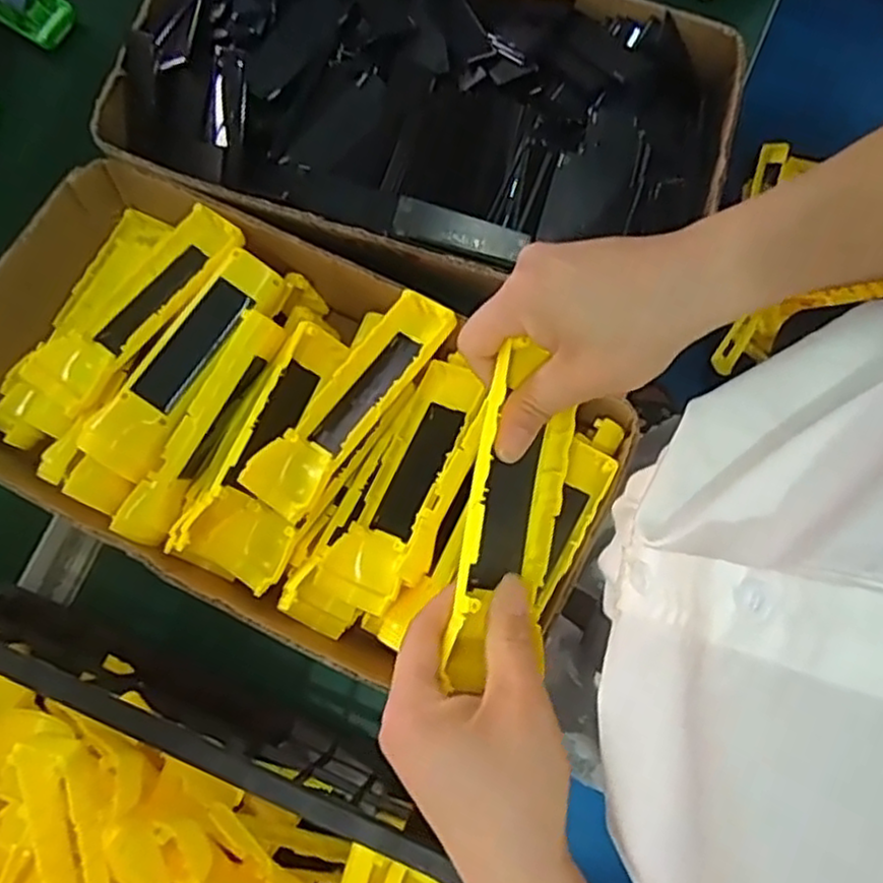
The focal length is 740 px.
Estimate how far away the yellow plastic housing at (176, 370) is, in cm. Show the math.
Endpoints: (262, 262), (103, 468)
Actual size ≈ 16.8 cm
Size in the image = √((262 − 103)² + (468 − 262)²) = 260 px
Distance = focal length × actual size / size in the image = 740 × 16.8 / 260 = 47.8 cm
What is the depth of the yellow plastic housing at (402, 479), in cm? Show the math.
Endpoints: (471, 372), (344, 605)
Actual size ≈ 16.4 cm
Size in the image = √((471 − 344)² + (605 − 372)²) = 265 px
Distance = focal length × actual size / size in the image = 740 × 16.4 / 265 = 45.8 cm
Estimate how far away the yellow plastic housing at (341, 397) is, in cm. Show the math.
Endpoints: (428, 299), (263, 505)
Actual size ≈ 16.5 cm
Size in the image = √((428 − 263)² + (505 − 299)²) = 264 px
Distance = focal length × actual size / size in the image = 740 × 16.5 / 264 = 46.2 cm
